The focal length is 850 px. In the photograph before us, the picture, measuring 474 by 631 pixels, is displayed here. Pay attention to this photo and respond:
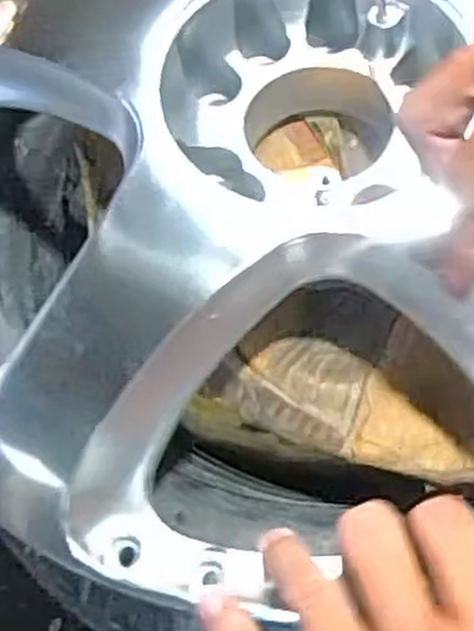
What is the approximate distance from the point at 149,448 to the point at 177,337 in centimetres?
4.4

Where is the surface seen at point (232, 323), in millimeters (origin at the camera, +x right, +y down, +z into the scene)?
(-1, 2, 336)

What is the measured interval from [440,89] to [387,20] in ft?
0.44

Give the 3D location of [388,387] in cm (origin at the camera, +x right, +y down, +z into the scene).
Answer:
(6.8, 3.1, 37.6)

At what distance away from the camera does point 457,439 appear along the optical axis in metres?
0.36

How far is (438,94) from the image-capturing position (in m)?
0.28

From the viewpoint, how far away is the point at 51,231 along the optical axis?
515mm

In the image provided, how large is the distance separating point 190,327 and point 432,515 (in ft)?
0.37

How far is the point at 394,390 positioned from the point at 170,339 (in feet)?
0.36

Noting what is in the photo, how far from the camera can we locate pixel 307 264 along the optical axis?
33.1 cm

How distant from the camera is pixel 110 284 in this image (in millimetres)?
346

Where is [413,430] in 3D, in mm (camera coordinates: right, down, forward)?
(77, 49, 368)

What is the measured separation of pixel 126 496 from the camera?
0.33 m

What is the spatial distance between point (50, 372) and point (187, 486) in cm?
11.1

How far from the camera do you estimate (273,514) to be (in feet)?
1.32

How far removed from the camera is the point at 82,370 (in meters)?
0.33

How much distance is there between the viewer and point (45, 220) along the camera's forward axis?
1.710 ft
